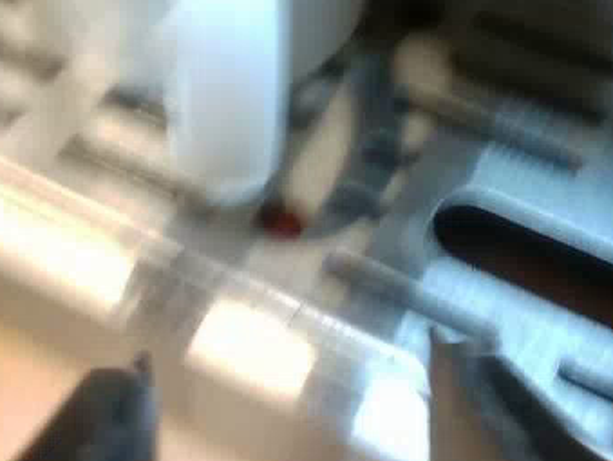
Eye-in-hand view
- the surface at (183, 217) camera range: 0.23 m
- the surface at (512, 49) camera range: 0.26 m
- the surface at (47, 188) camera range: 0.23 m
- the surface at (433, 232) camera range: 0.23 m
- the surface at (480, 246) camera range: 0.24 m
